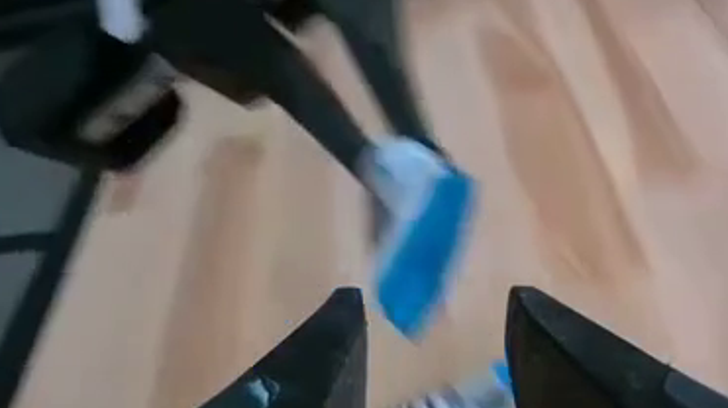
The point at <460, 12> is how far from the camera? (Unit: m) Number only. 0.446
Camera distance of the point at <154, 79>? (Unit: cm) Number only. 20.2
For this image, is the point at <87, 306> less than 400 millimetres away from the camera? Yes.
